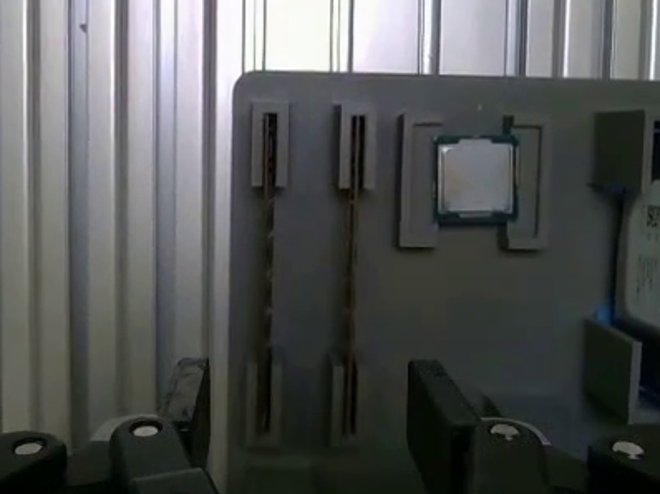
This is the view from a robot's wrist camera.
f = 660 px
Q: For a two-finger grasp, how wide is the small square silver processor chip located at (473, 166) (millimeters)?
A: The breadth of the small square silver processor chip located at (473, 166) is about 33 mm.
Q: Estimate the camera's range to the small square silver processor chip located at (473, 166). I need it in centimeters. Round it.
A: The small square silver processor chip located at (473, 166) appears at a camera distance of 28 cm.
